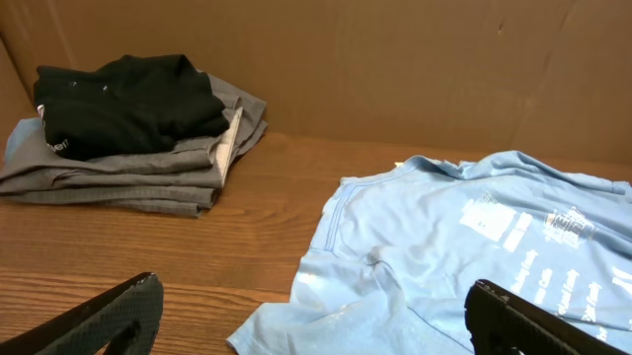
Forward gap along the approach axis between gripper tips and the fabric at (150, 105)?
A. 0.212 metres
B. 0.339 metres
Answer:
B.
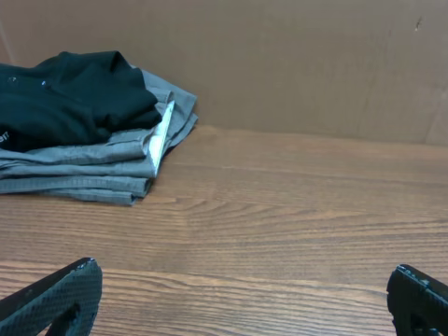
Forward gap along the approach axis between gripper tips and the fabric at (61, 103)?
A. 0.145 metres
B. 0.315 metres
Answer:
B.
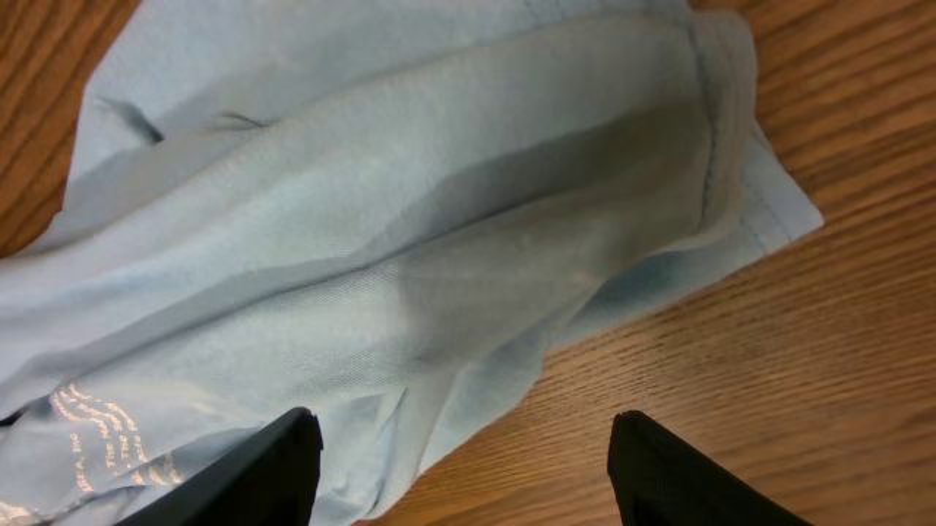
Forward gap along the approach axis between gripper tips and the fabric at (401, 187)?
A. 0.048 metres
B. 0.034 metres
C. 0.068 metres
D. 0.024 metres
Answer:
C.
